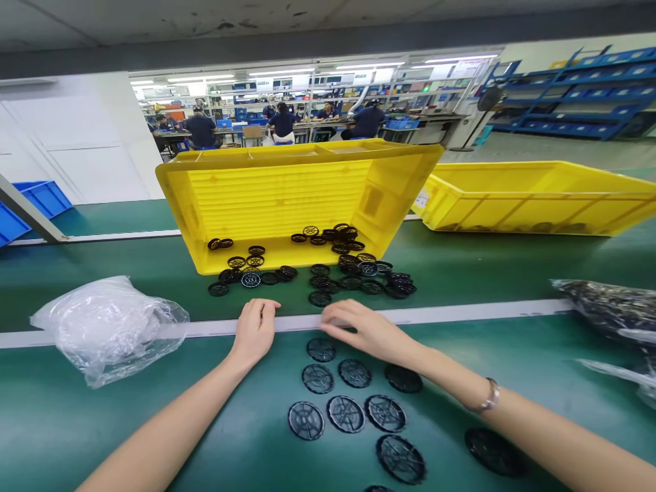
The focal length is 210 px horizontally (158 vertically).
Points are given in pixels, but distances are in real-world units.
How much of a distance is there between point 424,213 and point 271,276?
0.633 m

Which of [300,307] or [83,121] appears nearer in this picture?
[300,307]

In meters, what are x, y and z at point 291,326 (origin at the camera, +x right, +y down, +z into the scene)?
(-0.064, 0.194, 0.393)

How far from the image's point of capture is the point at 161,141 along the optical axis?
11.360 ft

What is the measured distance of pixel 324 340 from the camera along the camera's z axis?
0.401m

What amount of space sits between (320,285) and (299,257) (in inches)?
4.62

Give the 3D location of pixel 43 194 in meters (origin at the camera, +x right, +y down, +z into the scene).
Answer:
(-1.132, -0.292, 0.540)

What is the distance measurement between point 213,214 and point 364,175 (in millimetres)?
402

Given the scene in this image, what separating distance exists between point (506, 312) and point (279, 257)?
1.545ft

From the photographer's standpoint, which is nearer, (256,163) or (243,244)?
(256,163)

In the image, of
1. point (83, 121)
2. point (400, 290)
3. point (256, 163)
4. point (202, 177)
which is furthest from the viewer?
point (83, 121)

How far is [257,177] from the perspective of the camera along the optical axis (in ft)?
1.624

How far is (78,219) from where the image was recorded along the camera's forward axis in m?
0.708

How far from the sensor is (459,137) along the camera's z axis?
5.701m

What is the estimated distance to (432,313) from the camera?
515 mm

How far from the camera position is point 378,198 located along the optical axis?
58.1 cm

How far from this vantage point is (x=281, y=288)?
0.493 m

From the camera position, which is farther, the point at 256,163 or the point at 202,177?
the point at 202,177

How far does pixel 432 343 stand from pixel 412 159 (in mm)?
442

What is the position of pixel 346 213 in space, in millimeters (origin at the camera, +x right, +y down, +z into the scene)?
(46, -123, 681)

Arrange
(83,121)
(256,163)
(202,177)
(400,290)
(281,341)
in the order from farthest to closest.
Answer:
1. (83,121)
2. (400,290)
3. (202,177)
4. (281,341)
5. (256,163)

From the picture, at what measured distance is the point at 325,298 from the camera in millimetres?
489

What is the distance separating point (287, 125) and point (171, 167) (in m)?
4.107
